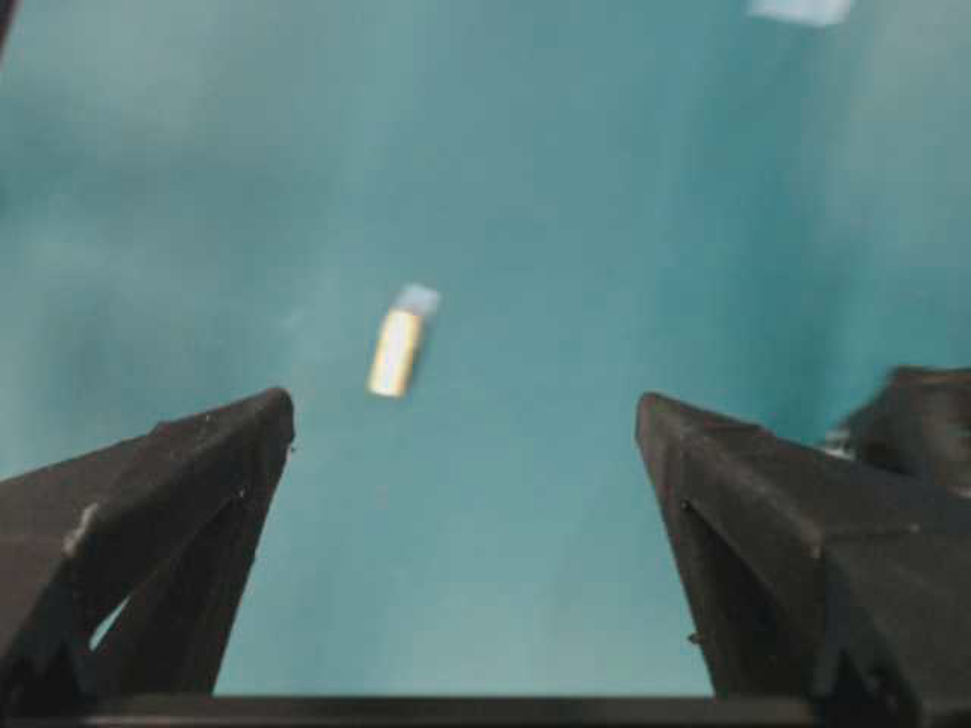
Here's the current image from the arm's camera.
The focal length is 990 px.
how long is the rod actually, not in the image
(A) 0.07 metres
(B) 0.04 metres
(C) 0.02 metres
B
